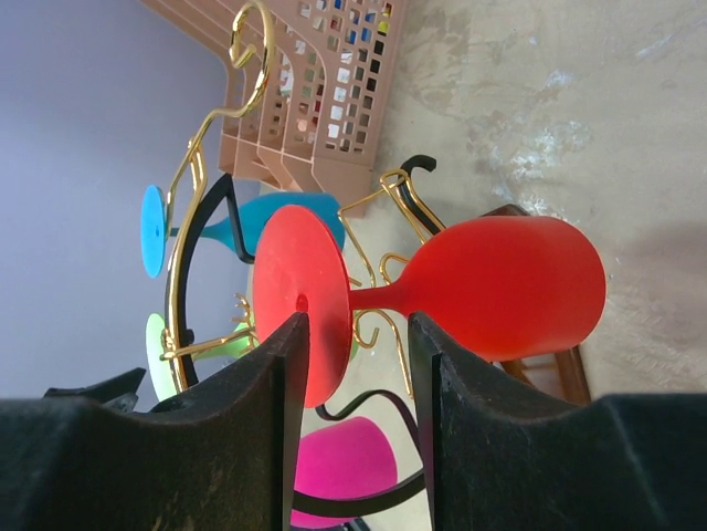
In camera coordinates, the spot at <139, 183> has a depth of 748 mm.
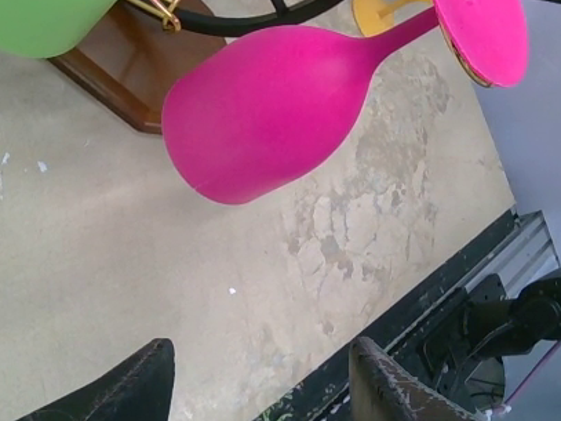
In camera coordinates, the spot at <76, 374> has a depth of 331 mm.
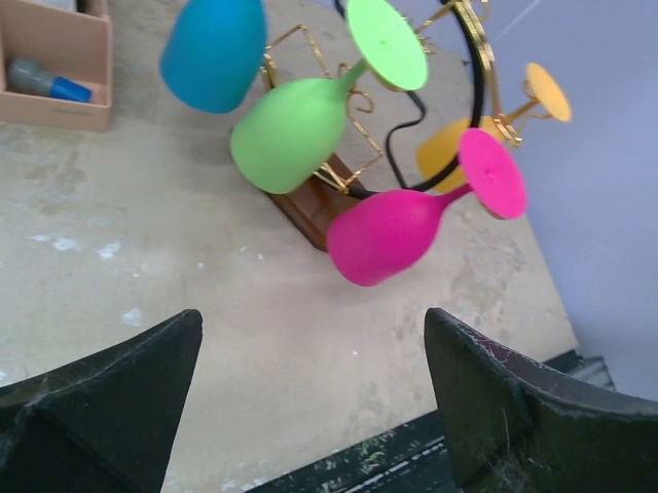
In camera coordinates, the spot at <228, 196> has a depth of 475 mm.
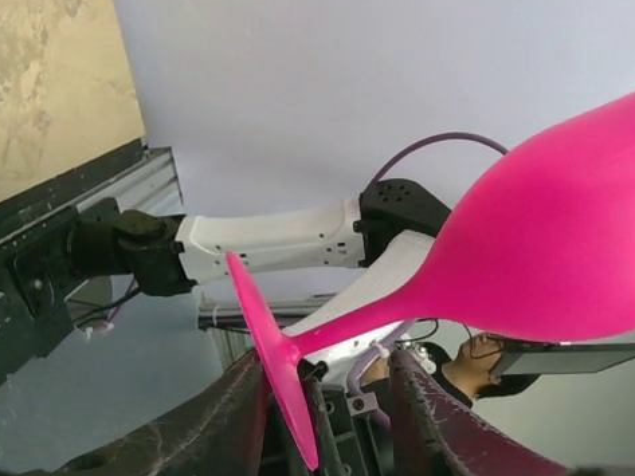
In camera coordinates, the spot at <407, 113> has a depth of 782 mm.
